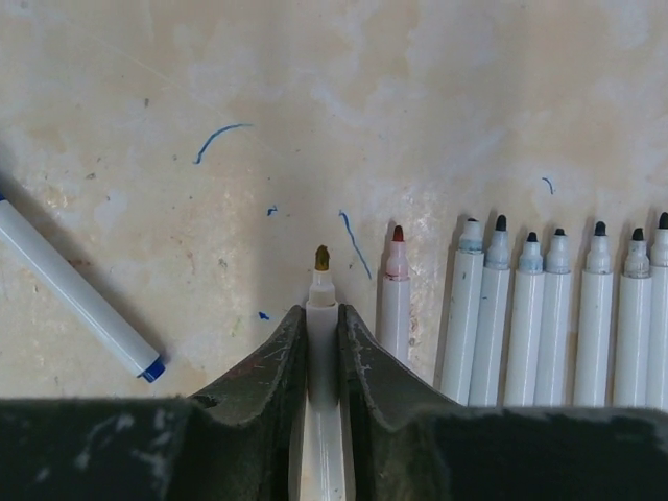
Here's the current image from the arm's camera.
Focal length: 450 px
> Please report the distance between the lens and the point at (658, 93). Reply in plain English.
Seen from the camera, the point at (658, 93) lies at a depth of 0.143 m.
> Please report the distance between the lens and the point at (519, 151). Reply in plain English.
Seen from the camera, the point at (519, 151) lies at a depth of 0.144 m.
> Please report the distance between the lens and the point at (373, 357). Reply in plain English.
Seen from the camera, the point at (373, 357) lies at a depth of 0.099 m.
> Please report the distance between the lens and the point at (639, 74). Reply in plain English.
Seen from the camera, the point at (639, 74) lies at a depth of 0.141 m.
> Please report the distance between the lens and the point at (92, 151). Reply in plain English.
Seen from the camera, the point at (92, 151) lies at a depth of 0.138 m.
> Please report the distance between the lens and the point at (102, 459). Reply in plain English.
Seen from the camera, the point at (102, 459) lies at a depth of 0.032 m.
